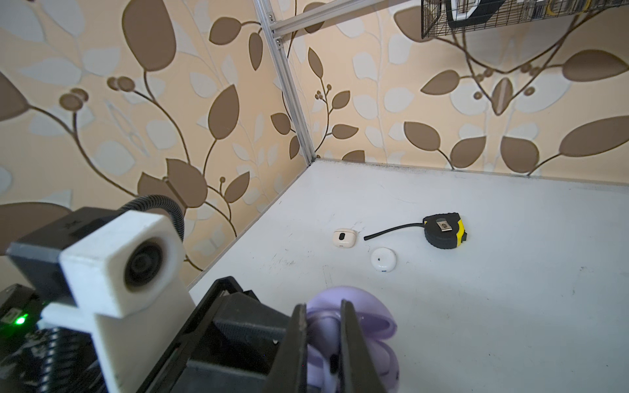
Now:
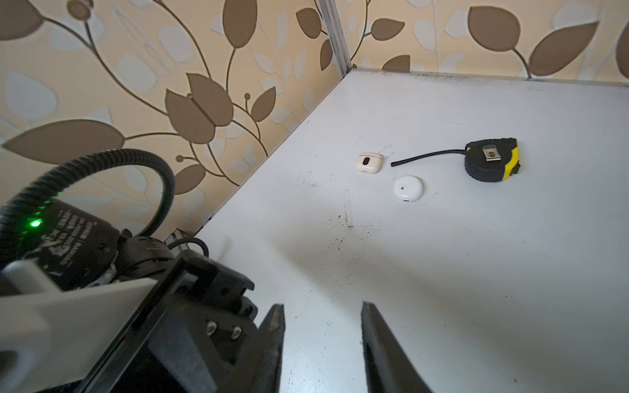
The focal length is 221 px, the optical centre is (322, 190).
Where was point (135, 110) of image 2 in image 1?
[103, 192]
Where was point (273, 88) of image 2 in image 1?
[247, 173]
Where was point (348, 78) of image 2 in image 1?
[314, 166]
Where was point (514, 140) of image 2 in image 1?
[457, 214]
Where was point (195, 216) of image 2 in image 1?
hidden
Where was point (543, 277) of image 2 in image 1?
[512, 330]
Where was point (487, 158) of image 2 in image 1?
[442, 229]
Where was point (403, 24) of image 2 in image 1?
[357, 129]
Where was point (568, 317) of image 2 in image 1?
[543, 365]
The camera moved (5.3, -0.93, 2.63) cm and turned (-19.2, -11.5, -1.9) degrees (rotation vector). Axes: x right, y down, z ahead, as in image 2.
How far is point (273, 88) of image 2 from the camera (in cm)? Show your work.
Same point in image 1: (247, 173)
Lens distortion: small, but non-square pixels can throw off triangulation
Depth ≈ 65.6 cm
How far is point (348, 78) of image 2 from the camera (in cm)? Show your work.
Same point in image 1: (314, 166)
Lens distortion: small, but non-square pixels can throw off triangulation
Depth ≈ 72.4 cm
